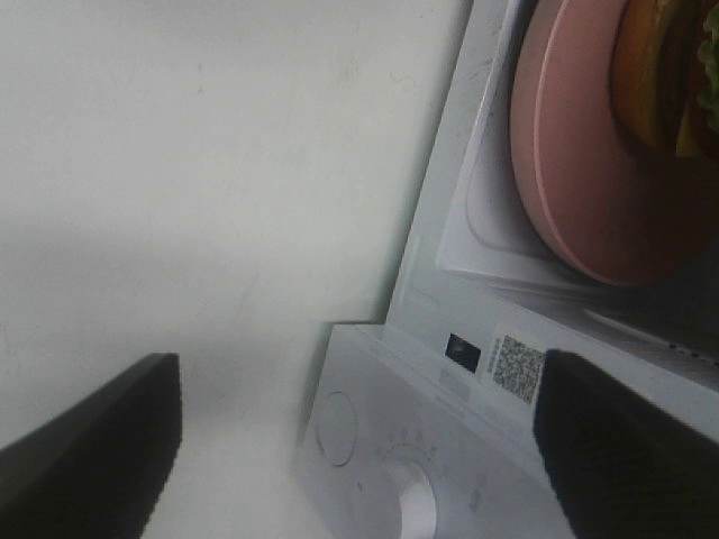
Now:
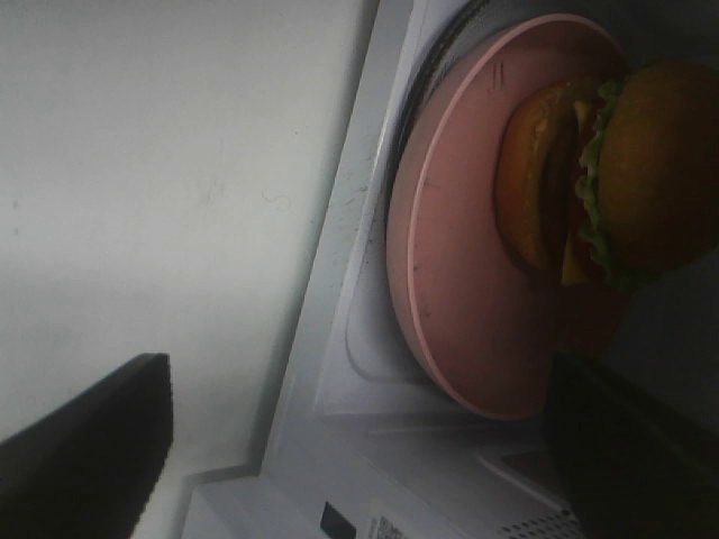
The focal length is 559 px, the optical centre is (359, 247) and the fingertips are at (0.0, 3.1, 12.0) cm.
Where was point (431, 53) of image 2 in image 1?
out of view
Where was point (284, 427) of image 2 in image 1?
[410, 279]
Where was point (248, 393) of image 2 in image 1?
[373, 261]
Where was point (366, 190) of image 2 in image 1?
[491, 63]
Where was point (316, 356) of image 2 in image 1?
[439, 218]
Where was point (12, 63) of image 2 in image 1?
out of view
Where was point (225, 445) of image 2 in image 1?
[353, 303]
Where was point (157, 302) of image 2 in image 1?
[304, 167]
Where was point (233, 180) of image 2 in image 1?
[366, 58]
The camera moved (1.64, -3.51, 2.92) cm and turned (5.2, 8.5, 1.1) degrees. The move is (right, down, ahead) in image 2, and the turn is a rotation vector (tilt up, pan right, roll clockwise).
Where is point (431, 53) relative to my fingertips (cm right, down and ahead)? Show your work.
In image 1: out of view, so can't triangulate
Estimated depth ≈ 26.1 cm
Right of the camera = (x − centre x) × depth / focal length = (431 − 359) × 26.1 / 559 = 3.4 cm
Down from the camera = (y − centre y) × depth / focal length = (53 − 247) × 26.1 / 559 = -9.1 cm
From the fingertips = (right, down, depth) − fingertips = (3.4, -9.1, 26.1) − (0.0, 3.1, 12.0) = (3.4, -12.2, 14.1) cm
Would closing now pinch that exact spot? no
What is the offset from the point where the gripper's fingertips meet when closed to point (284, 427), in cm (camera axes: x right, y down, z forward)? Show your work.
In image 1: (410, 279)
Lens distortion: small
Corrected for the turn = (410, 279) rotated by (-5.2, -8.5, -1.1) degrees = (328, 330)
Disparity in y = 330 − 427 = -97 px
Pixels from centre = 330 − 247 = 83 px
Depth = (focal length × move down − pixels from centre × move ahead) / disparity = (559 × (-3.51) − 83 × 2.92) / (-97) = (-1962.09 − 242.36) / (-97) = -2204.45 / (-97) = 22.7 cm
Right of the camera = (x − centre x) × depth / focal length = (284 − 359) × 22.7 / 559 = -3.0 cm
Down from the camera = (y − centre y) × depth / focal length = (427 − 247) × 22.7 / 559 = 7.3 cm
From the fingertips = (right, down, depth) − fingertips = (-3.0, 7.3, 22.7) − (0.0, 3.1, 12.0) = (-3.0, 4.2, 10.7) cm
Would closing now pinch that exact spot? no
